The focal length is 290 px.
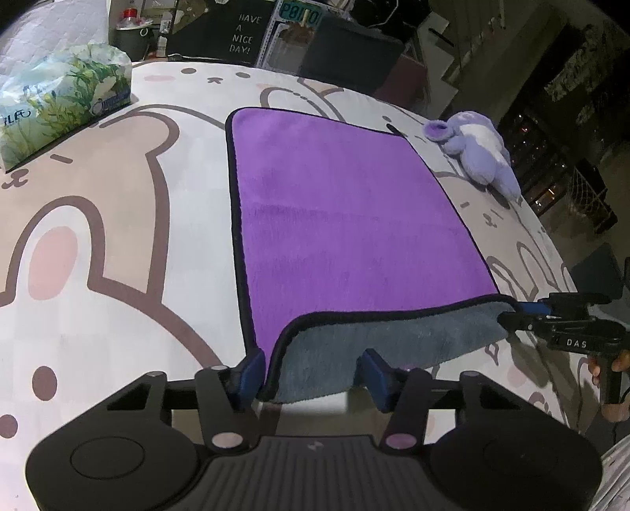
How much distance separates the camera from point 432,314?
0.225 metres

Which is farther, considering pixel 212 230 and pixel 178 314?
pixel 212 230

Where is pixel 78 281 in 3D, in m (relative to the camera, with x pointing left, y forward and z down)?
(0.155, 0.149, -0.004)

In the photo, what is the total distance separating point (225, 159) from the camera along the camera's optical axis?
25.1 cm

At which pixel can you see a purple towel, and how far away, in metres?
(346, 220), 0.259 metres

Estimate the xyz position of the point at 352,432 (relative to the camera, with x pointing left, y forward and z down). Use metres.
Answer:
(-0.025, 0.170, 0.092)

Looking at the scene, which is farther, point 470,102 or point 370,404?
point 470,102

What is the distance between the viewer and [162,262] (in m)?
0.180

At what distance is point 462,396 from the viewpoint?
0.082 m

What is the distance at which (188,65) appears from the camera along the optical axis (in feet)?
1.119

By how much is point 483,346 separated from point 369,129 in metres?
0.337

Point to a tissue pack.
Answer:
[59, 110]

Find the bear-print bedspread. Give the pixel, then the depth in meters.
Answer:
[98,275], 0.157 meters

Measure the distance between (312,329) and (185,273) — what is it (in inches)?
3.61

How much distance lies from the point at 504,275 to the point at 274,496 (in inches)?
15.77

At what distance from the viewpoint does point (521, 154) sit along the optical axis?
2.119 metres

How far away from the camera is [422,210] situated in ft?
1.055

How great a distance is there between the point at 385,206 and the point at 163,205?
213 mm

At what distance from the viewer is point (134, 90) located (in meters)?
0.269

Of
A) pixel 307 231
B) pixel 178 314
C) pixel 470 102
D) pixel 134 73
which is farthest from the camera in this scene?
pixel 470 102
